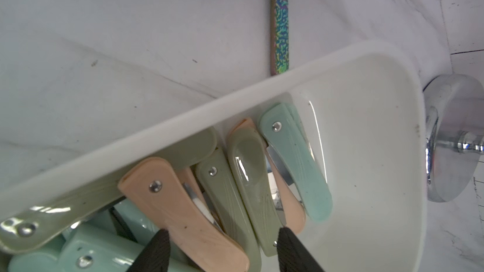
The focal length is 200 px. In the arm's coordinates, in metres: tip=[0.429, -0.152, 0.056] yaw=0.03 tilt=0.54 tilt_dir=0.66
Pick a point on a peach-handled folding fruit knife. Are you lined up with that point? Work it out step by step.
Peach-handled folding fruit knife: pixel (184, 213)
Going straight down, the gripper lands at: (207, 223)
Gap right in the image ≈ -0.013 m
Gap up in the image ≈ 0.008 m
Image right, in the arm's axes = (cos(yaw), sin(yaw)) = (cos(0.03), sin(0.03)) = (1.000, 0.030)
Image up, in the arm's axes = (-sin(yaw), cos(yaw)) = (-0.030, 1.000)
Move = gap right × image right + gap up × image up = -0.013 × (1.000, 0.030) + 0.008 × (-0.030, 1.000) = (-0.013, 0.008) m
Goal = tip + move = (0.429, -0.152) + (-0.013, 0.008) = (0.416, -0.144) m
Distance to move = √((-0.013)² + 0.008²) = 0.015 m
Lined up (within 0.02 m)? 0.015 < 0.02, so yes
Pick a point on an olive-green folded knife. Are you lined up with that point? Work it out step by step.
Olive-green folded knife: pixel (248, 179)
Going straight down, the gripper lands at: (207, 223)
Gap right in the image ≈ 0.031 m
Gap up in the image ≈ 0.013 m
Image right, in the arm's axes = (cos(yaw), sin(yaw)) = (cos(0.03), sin(0.03)) = (1.000, 0.030)
Image up, in the arm's axes = (-sin(yaw), cos(yaw)) = (-0.030, 1.000)
Move = gap right × image right + gap up × image up = 0.031 × (1.000, 0.030) + 0.013 × (-0.030, 1.000) = (0.031, 0.014) m
Goal = tip + move = (0.429, -0.152) + (0.031, 0.014) = (0.460, -0.138) m
Distance to move = √(0.031² + 0.014²) = 0.034 m
Lined up (within 0.02 m)? 0.034 ≥ 0.02, so no
